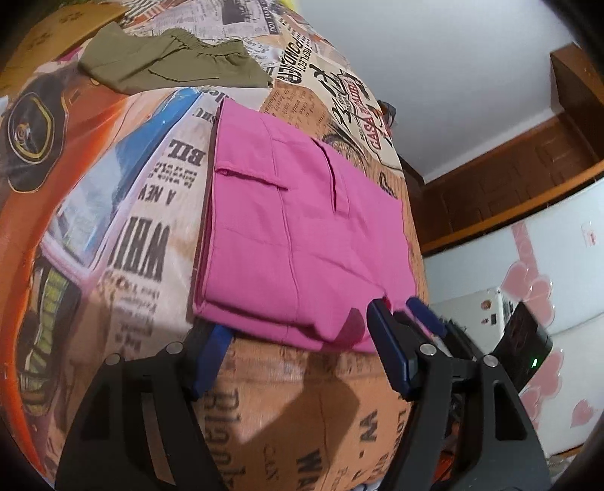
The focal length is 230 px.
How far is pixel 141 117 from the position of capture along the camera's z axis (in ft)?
0.53

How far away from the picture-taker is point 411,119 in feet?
5.17

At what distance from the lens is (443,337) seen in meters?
0.21

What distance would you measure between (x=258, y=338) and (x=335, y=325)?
1.72 inches

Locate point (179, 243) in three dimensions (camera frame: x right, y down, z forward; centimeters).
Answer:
(-6.6, 0.0, 11.2)

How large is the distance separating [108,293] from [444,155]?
8.369ft

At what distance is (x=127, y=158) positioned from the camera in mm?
117

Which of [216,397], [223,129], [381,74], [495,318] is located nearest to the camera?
[216,397]

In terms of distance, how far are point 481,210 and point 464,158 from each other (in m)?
0.62

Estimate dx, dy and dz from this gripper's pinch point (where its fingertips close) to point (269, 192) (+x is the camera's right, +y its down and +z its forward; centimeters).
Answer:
(-2.1, -6.7, 1.1)

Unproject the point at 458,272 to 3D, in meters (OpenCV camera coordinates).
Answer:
(0.961, 0.181, 1.201)

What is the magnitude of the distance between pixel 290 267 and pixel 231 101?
0.16 metres

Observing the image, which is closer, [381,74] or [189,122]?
[189,122]

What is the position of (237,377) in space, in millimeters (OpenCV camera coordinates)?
(-31, 63, 93)

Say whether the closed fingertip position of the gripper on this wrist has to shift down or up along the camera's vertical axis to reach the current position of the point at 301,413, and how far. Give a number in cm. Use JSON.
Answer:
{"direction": "down", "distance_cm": 5.1}

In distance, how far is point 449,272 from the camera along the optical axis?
125.3 centimetres

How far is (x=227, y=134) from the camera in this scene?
5.70 inches

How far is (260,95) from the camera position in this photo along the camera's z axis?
230mm

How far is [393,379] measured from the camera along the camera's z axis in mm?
72

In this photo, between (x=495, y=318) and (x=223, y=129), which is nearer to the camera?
(x=223, y=129)

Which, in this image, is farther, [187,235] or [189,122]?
[189,122]

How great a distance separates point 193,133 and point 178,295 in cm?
12.7

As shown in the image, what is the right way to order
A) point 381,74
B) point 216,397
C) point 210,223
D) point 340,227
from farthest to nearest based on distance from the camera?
point 381,74 → point 340,227 → point 210,223 → point 216,397

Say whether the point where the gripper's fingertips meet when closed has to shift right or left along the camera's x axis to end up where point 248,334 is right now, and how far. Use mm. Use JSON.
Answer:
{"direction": "left", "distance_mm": 27}

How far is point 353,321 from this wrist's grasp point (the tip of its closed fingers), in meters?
0.03

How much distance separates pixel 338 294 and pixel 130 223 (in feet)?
0.42

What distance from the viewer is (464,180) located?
1.82m
